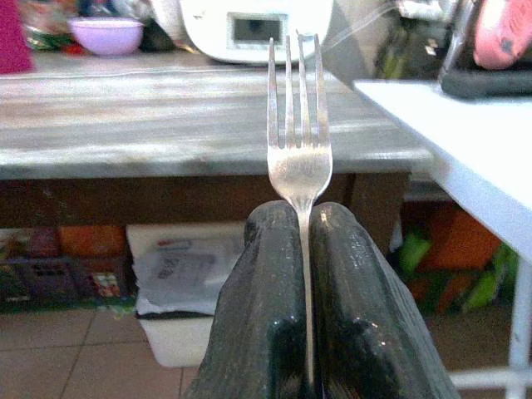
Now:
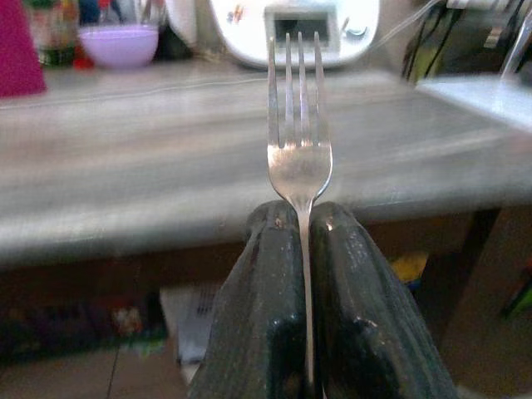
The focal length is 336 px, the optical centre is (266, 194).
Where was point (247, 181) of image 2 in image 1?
[139, 135]
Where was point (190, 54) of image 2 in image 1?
[173, 47]
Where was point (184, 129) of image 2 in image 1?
[121, 101]
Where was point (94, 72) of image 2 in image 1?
[85, 57]
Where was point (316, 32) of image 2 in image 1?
[270, 33]
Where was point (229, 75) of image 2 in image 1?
[190, 66]
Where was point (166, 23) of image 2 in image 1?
[153, 19]
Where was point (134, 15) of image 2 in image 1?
[125, 11]
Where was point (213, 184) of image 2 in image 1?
[114, 135]
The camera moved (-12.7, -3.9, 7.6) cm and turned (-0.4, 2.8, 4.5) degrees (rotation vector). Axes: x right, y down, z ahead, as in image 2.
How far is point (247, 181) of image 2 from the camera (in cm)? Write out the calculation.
In image 1: (139, 135)
Lens distortion: small
With the camera's turn undone = (139, 135) rotated by (0.4, -2.8, -4.5) degrees = (115, 142)
Shift in x = 115 - 247 = -132 px
Pixels from centre = 115 - 266 = -151 px
Depth = (focal length * move right - pixels from centre * move ahead) / shift = (336 * (-12.7) - (-151) * 7.6) / (-132) = (-4267.2 - (-1147.6)) / (-132) = -3119.6 / (-132) = 23.6 cm
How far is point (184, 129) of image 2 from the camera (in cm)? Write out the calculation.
In image 1: (121, 101)
Lens distortion: small
With the camera's turn undone = (121, 101) rotated by (0.4, -2.8, -4.5) degrees = (94, 109)
Shift in x = 94 - 184 = -90 px
Pixels from centre = 94 - 266 = -172 px
Depth = (focal length * move right - pixels from centre * move ahead) / shift = (336 * (-12.7) - (-172) * 7.6) / (-90) = (-4267.2 - (-1307.2)) / (-90) = -2960 / (-90) = 32.9 cm
